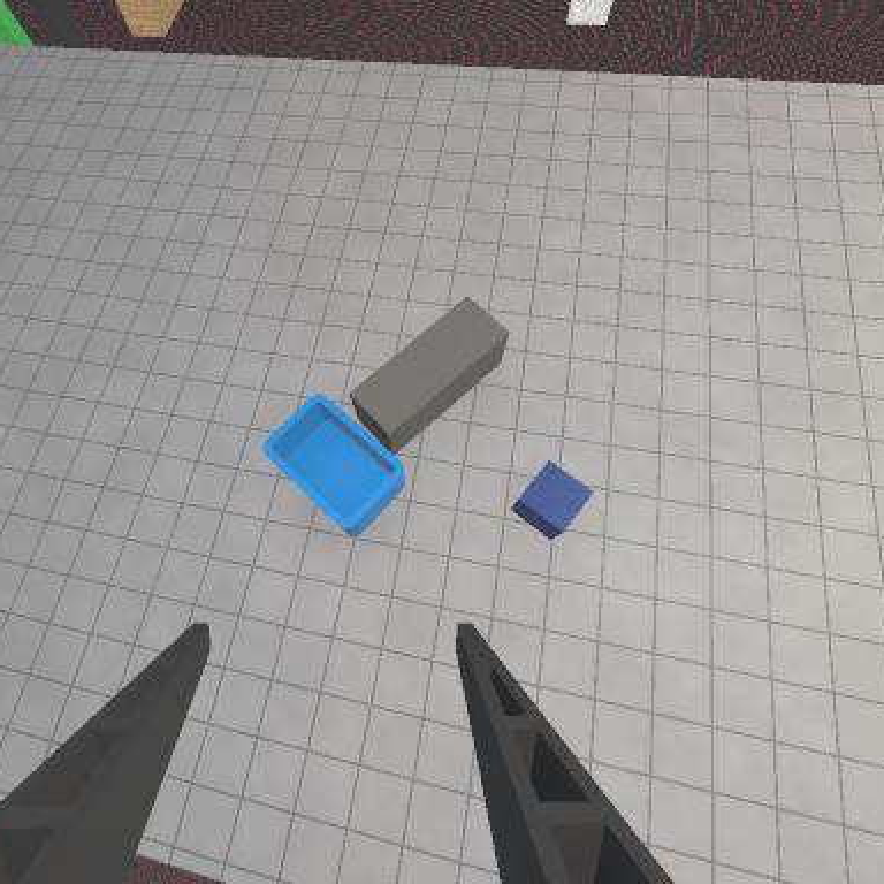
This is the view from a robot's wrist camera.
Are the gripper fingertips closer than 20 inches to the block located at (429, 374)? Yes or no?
Yes.
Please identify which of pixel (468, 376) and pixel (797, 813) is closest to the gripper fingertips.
Pixel (468, 376).
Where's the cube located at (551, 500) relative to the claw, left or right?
Right.
